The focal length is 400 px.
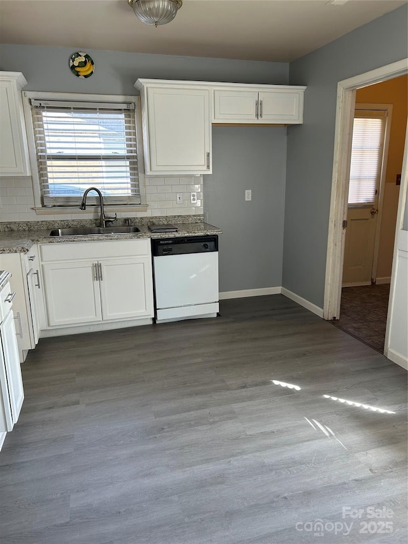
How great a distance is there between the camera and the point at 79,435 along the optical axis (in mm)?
2242

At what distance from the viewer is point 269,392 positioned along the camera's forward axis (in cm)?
264

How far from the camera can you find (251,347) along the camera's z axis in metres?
3.33

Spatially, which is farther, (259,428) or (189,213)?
(189,213)

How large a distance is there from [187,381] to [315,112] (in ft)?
9.18

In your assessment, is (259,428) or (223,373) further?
(223,373)

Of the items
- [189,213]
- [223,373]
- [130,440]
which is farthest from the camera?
[189,213]

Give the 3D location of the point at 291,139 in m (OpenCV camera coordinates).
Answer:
(0.96, -1.44, 4.32)

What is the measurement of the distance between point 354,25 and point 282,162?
156 centimetres

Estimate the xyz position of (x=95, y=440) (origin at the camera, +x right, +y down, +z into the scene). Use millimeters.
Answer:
(-603, 933, 2197)

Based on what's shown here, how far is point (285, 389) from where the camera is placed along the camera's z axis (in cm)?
268

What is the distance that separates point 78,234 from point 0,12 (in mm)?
1834

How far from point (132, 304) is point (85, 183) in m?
1.30

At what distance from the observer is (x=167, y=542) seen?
1587 mm

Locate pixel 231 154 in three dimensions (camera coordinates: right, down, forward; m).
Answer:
(0.30, -1.26, 4.27)

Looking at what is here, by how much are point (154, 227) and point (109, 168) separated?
0.77 m

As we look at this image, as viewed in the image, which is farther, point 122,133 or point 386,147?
point 386,147

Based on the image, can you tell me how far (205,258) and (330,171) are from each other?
141cm

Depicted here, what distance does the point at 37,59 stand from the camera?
357 cm

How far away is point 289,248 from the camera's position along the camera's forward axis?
455cm

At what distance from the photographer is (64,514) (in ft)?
5.66

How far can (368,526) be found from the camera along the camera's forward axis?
1645 millimetres

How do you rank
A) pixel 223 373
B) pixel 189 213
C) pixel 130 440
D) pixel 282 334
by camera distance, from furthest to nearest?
pixel 189 213, pixel 282 334, pixel 223 373, pixel 130 440
